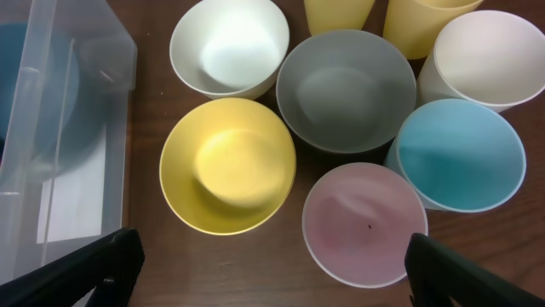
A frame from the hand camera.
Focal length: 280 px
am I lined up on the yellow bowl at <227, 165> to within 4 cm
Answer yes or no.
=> no
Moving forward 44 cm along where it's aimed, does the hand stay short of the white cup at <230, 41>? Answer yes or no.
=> no
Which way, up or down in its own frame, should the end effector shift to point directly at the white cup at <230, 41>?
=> up
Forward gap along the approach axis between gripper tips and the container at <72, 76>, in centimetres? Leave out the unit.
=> 15.0
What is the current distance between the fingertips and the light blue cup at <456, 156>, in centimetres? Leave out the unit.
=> 21.1
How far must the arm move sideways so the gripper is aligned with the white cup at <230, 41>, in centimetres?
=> 4.7 to the left
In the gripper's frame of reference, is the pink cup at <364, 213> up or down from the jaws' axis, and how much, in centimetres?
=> 8.2 down
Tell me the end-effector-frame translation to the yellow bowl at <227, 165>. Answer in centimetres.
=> 4.4 to the left, 5.7 down, 17.5 forward
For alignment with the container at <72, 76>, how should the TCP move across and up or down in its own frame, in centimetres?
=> 15.8 to the left, 3.6 up
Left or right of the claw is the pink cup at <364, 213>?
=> right
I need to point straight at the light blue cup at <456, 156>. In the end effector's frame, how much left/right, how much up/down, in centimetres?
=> 15.7 to the right, 2.8 down
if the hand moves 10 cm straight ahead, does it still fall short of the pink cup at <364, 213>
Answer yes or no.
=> yes
